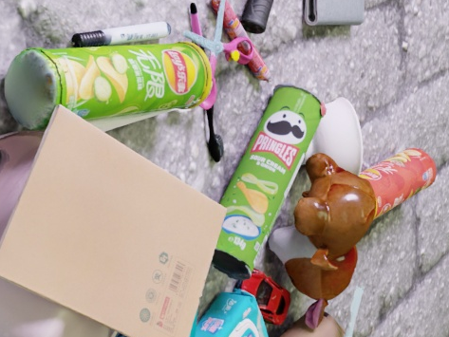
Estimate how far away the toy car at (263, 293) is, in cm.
108.5
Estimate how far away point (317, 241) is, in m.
1.015
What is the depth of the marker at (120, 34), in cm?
86.9
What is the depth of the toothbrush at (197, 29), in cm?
98.3
